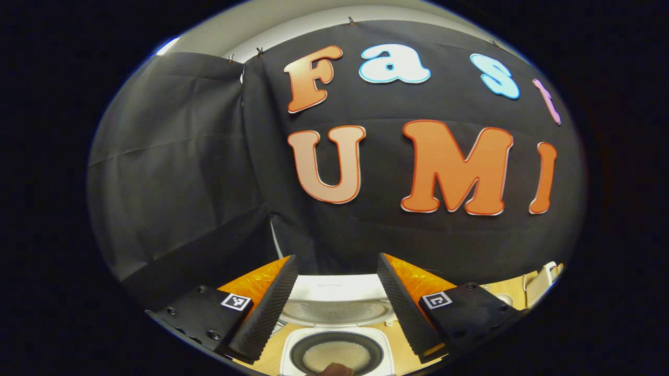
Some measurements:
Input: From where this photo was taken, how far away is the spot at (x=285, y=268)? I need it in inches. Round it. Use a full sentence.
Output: The depth of the spot at (x=285, y=268) is 4 in.
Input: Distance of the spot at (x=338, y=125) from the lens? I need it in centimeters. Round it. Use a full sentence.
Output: The depth of the spot at (x=338, y=125) is 55 cm.
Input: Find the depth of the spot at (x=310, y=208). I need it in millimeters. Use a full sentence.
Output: The z-distance from the camera to the spot at (x=310, y=208) is 749 mm.
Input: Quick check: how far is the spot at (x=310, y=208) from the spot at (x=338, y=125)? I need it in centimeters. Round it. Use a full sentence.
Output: The spot at (x=338, y=125) lies at a distance from the spot at (x=310, y=208) of about 43 cm.
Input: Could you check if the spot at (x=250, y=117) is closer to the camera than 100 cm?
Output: yep
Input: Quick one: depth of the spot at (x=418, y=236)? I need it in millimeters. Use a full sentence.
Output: The range from the camera to the spot at (x=418, y=236) is 500 mm.
